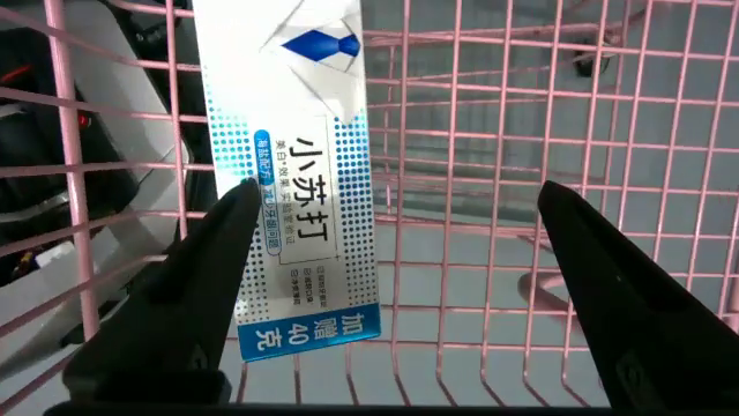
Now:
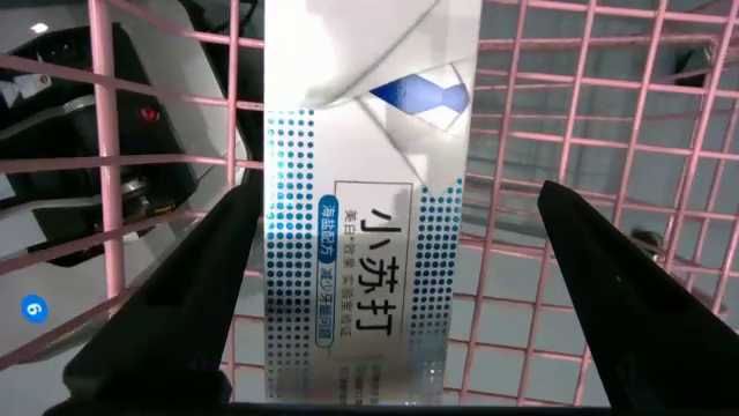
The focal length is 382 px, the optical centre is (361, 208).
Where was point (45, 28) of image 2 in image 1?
out of view
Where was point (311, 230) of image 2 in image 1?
[250, 159]
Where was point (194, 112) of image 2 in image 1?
[133, 120]
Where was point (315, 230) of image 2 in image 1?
[254, 159]
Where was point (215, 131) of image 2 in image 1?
[154, 134]
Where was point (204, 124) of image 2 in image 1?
[143, 128]
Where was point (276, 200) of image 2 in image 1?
[219, 137]
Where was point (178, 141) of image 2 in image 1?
[115, 146]
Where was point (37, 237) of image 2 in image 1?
out of view
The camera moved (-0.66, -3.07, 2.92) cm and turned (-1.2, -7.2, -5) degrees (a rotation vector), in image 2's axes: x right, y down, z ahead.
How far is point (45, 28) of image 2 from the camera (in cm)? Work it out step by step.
Same point in image 1: out of view, so can't triangulate
Depth ≈ 55.2 cm
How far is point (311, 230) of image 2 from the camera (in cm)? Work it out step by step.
Same point in image 1: (250, 159)
Lens distortion: small
Without the rotation = (250, 159) rotated by (1.2, 7.2, 5) degrees = (305, 145)
Shift in y = 145 - 230 = -85 px
Pixels from centre = 145 - 208 = -63 px
Depth = (focal length * move down - pixels from centre * move ahead) / shift = (382 * (-3.07) - (-63) * 2.92) / (-85) = (-1172.74 - (-183.96)) / (-85) = -988.78 / (-85) = 11.6 cm
